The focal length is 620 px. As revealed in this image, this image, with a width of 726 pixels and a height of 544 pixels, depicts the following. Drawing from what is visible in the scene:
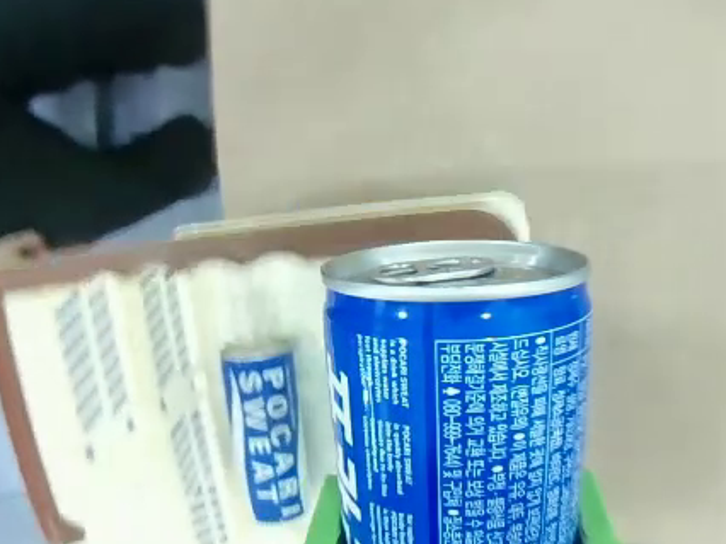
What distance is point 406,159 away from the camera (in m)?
0.405

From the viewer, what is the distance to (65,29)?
2.387ft

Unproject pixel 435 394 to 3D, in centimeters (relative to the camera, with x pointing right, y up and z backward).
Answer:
(1.1, -1.9, -9.7)

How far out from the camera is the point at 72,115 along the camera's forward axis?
1264 millimetres

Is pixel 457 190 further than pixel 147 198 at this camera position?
No

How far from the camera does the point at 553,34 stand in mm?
368

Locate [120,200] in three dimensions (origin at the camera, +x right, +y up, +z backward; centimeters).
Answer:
(-36.1, 11.1, -87.1)

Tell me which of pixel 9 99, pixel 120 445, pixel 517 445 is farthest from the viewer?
pixel 9 99

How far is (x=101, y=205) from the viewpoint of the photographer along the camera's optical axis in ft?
2.701

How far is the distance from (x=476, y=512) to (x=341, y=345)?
0.037m

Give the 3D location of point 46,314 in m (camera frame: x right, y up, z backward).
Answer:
(-0.169, -0.019, -0.301)

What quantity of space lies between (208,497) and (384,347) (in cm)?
37.9

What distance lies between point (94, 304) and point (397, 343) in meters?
0.296

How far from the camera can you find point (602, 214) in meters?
0.378

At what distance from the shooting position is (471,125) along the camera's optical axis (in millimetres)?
391

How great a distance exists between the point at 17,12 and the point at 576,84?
2.157 feet

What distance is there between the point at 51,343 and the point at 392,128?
0.816ft

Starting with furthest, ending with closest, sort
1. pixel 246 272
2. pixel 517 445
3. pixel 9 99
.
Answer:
pixel 9 99 → pixel 246 272 → pixel 517 445

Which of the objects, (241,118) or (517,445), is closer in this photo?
(517,445)

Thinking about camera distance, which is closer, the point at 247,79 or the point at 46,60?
the point at 247,79

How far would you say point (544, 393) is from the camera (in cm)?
9.8

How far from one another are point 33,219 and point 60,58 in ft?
0.768

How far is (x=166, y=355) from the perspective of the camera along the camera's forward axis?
406 millimetres
